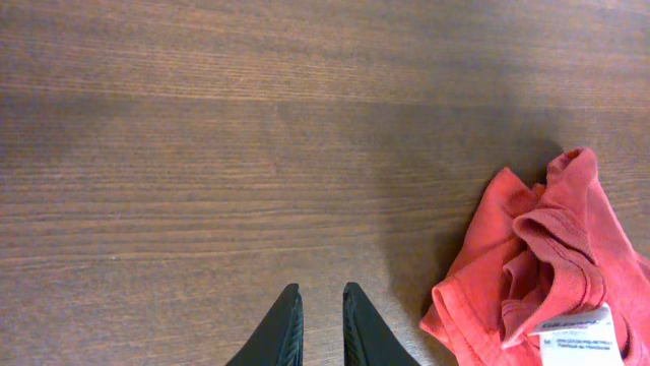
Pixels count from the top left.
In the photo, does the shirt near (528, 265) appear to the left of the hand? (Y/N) N
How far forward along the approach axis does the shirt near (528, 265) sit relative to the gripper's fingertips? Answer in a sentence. Depth-wise, along the approach, the shirt near (528, 265) lies in front of the fingers by 10.7 centimetres.
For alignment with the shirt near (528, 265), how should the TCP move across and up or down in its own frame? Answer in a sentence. The sideways and vertical offset from the gripper's axis to the shirt near (528, 265) is 14.0 centimetres to the right and 7.7 centimetres down.
